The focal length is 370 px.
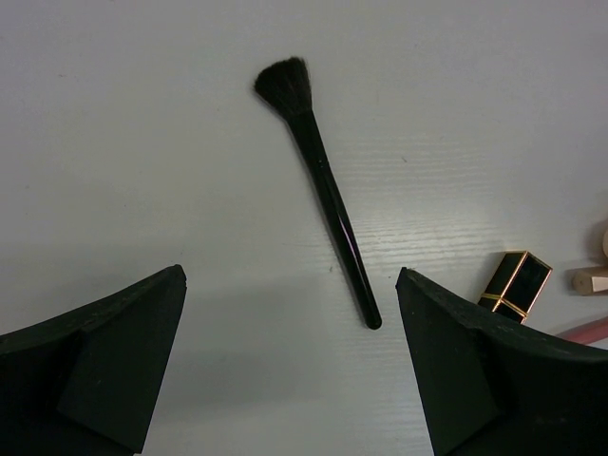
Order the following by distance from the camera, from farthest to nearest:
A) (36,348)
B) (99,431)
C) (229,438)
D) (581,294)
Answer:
(581,294) → (229,438) → (99,431) → (36,348)

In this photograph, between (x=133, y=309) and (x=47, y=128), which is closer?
(x=133, y=309)

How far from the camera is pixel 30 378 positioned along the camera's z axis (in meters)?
0.067

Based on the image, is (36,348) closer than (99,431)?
Yes

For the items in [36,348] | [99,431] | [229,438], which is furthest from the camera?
[229,438]

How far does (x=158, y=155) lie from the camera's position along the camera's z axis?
0.247 meters

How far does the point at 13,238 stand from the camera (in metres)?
0.233

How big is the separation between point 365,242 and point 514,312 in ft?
0.349

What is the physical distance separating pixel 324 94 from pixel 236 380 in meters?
0.203

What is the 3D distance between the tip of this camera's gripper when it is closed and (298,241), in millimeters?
103

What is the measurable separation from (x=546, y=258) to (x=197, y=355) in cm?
25.4

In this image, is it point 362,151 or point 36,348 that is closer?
point 36,348

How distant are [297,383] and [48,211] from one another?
0.196 metres

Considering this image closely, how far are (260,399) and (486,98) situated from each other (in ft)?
0.875

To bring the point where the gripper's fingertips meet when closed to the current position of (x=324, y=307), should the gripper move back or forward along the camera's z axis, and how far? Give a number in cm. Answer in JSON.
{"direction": "forward", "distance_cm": 10.1}

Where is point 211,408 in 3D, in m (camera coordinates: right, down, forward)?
(-0.062, 0.116, 0.237)

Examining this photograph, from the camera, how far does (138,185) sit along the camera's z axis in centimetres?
24.4

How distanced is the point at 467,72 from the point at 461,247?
13.1cm

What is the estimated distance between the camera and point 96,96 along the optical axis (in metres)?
0.246

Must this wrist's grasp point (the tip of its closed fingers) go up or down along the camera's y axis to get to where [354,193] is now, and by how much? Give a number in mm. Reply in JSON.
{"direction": "up", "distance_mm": 43}

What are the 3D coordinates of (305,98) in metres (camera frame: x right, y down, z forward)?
(-0.001, -0.087, 0.249)

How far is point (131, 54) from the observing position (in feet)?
0.823

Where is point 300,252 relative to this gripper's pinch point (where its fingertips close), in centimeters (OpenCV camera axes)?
(0.2, -0.3, 10.2)

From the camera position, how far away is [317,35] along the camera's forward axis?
266 millimetres

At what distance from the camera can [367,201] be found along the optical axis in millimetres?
259

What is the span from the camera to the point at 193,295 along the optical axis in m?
0.242

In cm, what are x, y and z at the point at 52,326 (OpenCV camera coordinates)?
(-5.9, 2.3, 8.5)
